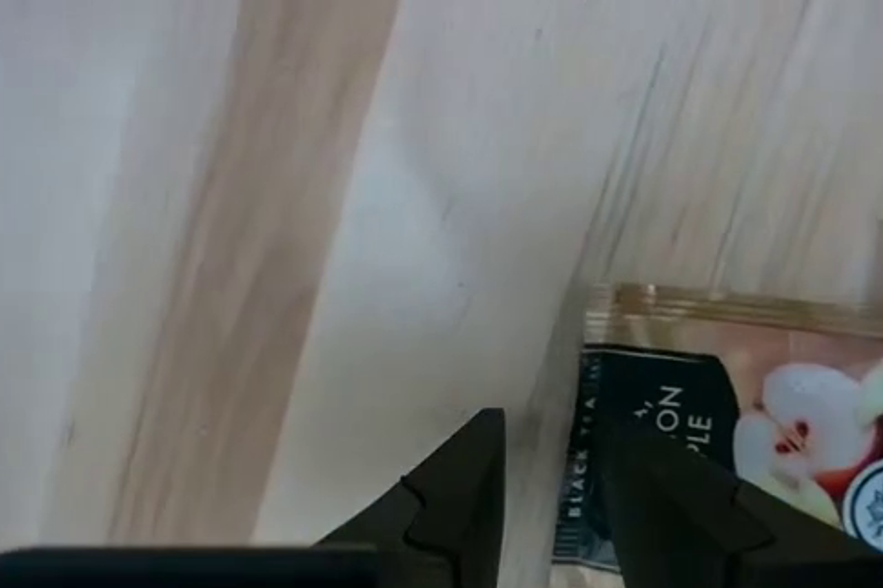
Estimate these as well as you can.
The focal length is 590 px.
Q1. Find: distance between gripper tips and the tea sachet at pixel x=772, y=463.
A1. ~4 centimetres.

